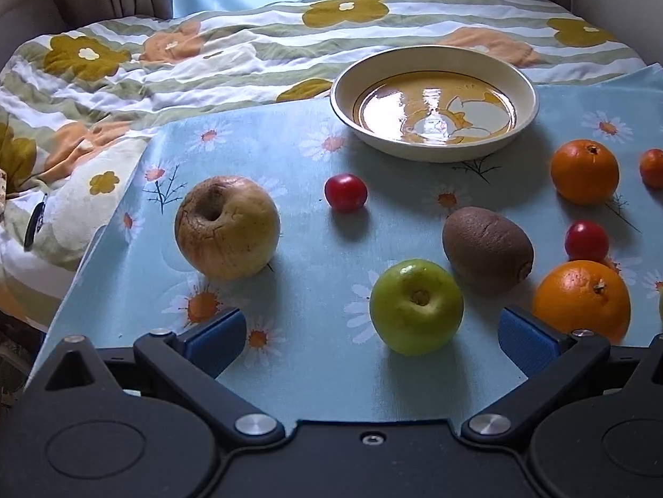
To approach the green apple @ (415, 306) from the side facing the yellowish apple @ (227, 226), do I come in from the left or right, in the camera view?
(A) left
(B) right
A
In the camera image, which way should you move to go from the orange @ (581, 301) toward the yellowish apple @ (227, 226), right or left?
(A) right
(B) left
B
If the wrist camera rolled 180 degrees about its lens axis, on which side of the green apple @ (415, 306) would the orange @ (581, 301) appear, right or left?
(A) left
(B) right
A
